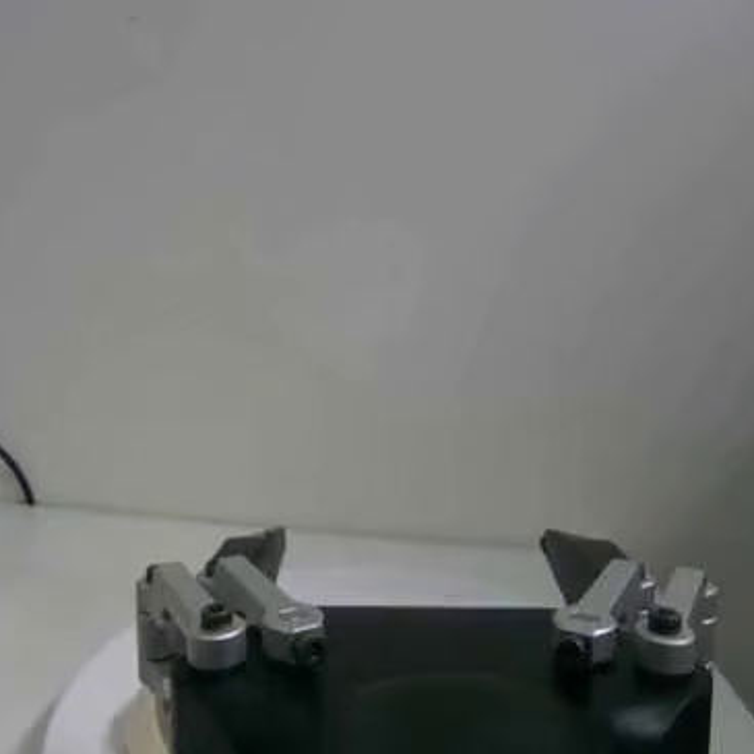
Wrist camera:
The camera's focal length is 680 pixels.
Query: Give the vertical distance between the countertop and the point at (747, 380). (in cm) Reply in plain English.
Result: Its height is 17.0cm.
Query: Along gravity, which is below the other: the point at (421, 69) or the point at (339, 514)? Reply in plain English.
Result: The point at (339, 514) is lower.
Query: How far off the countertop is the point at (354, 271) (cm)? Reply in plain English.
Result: It's 24.7cm up.
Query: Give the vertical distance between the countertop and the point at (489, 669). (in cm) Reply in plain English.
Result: It's 18.1cm up.
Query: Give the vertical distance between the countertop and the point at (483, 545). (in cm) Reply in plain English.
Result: It's 0.0cm up.
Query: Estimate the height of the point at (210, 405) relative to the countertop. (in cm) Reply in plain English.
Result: It's 11.3cm up.
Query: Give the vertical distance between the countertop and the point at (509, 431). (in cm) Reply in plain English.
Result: It's 10.8cm up.
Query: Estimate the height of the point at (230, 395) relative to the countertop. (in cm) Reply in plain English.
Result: It's 12.5cm up.
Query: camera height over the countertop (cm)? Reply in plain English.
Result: The camera is at 24.9cm.
